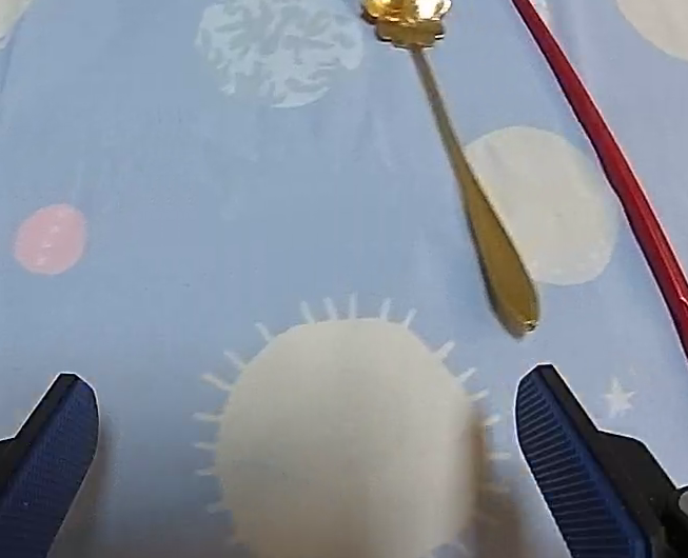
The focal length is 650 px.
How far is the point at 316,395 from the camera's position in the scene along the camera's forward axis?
145 mm

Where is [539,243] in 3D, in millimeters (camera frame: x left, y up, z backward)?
(-53, 9, -169)

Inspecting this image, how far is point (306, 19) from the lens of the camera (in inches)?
7.47

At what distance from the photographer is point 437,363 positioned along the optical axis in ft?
0.500

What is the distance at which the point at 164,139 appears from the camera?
0.166 metres

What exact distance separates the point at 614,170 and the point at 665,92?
49 millimetres

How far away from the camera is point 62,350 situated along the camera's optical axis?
5.52 inches

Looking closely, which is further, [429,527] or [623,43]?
[623,43]

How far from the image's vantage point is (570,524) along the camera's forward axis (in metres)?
0.099

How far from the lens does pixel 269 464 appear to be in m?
0.138

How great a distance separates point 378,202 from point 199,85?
0.061 m

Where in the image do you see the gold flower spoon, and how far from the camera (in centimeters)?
(454,138), 17.9 centimeters

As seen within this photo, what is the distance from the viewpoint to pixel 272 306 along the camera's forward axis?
6.00 inches

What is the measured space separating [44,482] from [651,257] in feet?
0.530

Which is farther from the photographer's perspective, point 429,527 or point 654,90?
point 654,90

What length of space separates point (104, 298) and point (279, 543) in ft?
0.228

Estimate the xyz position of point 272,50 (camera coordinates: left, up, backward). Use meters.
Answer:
(0.021, 0.068, -0.183)

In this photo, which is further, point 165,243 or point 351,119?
point 351,119
